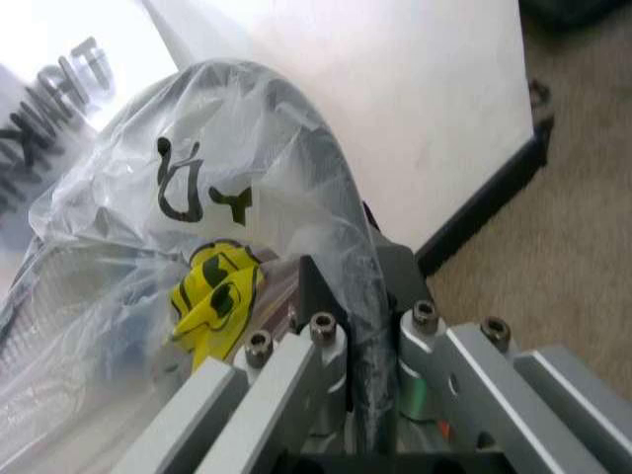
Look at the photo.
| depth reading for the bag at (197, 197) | 128 millimetres |
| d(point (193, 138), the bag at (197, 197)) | 18 millimetres |
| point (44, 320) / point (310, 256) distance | 157 millimetres |
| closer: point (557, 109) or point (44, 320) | point (44, 320) |
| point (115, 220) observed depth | 156 millimetres |
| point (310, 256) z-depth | 107 millimetres |
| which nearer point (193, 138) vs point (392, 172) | point (193, 138) |
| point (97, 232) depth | 162 millimetres |
